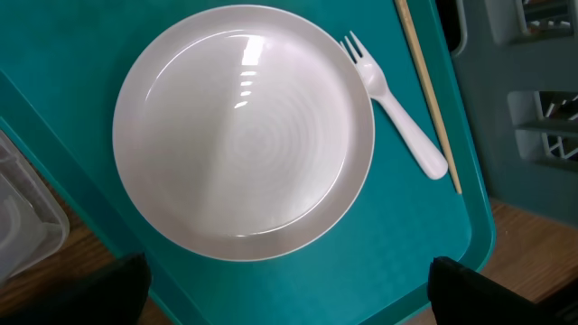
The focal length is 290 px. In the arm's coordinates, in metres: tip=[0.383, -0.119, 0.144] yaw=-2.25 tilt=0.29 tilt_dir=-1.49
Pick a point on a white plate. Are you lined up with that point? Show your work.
White plate: pixel (244, 125)
Spot straight below the gripper: (249, 160)
Error right in the image ≈ -0.004 m
Error up in the image ≈ 0.027 m
Image right, in the arm's axes = (cos(yaw), sin(yaw)) = (cos(-2.25), sin(-2.25)) = (-0.628, -0.778)
Image up, in the arm's axes = (-sin(yaw), cos(yaw)) = (0.778, -0.628)
Move = error right · image right + error up · image up = -0.004 · (-0.628, -0.778) + 0.027 · (0.778, -0.628) = (0.024, -0.014) m
New position = tip + move = (0.383, -0.119) + (0.024, -0.014) = (0.407, -0.133) m
Length of the move = √(0.024² + (-0.014)²) = 0.028 m
Lined up (within 0.02 m)? 0.028 ≥ 0.02, so no
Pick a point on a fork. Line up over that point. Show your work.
Fork: pixel (432, 162)
Spot straight below the gripper: (249, 160)
Error right in the image ≈ 0.163 m
Error up in the image ≈ -0.007 m
Image right, in the arm's axes = (cos(yaw), sin(yaw)) = (cos(-2.25), sin(-2.25)) = (-0.628, -0.778)
Image up, in the arm's axes = (-sin(yaw), cos(yaw)) = (0.778, -0.628)
Move = error right · image right + error up · image up = 0.163 · (-0.628, -0.778) + (-0.007) · (0.778, -0.628) = (-0.108, -0.122) m
New position = tip + move = (0.383, -0.119) + (-0.108, -0.122) = (0.275, -0.241) m
Length of the move = √((-0.108)² + (-0.122)²) = 0.163 m
Lined up to begin with (within 0.02 m)? 0.163 ≥ 0.02, so no
